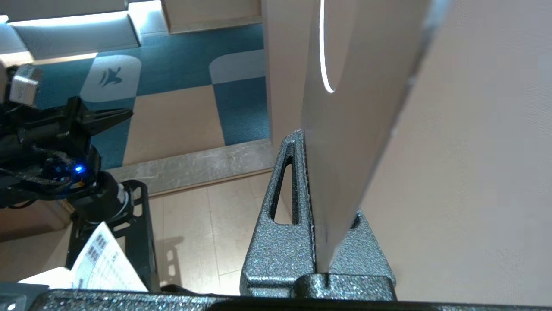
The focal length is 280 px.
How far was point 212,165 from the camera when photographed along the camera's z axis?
1405 mm

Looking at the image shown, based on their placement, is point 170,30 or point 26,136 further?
point 170,30

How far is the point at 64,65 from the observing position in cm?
235.3

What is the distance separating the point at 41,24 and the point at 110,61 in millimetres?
551

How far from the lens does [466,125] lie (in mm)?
261

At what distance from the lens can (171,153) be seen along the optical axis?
4.930 feet

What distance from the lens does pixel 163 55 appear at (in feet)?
7.935

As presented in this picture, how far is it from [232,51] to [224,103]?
83.0 cm

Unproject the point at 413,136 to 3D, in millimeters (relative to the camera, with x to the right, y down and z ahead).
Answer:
(165, -25, 335)

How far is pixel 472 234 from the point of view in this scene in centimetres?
28.4

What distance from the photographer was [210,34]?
2.733 m

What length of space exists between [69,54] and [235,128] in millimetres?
1904

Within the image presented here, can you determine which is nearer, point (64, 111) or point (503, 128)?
point (503, 128)

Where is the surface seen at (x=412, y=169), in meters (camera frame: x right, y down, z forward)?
(0.172, 0.016, 0.349)

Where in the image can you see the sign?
(353, 107)

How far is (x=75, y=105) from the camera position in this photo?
1.427ft

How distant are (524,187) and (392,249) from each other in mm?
251

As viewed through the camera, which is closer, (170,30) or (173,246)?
(173,246)
